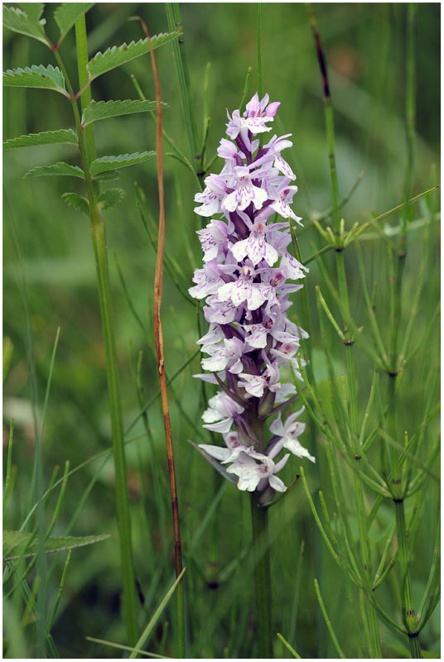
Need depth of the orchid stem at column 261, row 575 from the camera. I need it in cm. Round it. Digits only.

27

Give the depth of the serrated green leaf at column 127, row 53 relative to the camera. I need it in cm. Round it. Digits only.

25

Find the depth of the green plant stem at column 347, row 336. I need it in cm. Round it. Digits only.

27

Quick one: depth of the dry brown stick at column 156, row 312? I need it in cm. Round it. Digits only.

26

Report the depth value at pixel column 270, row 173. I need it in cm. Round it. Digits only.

26

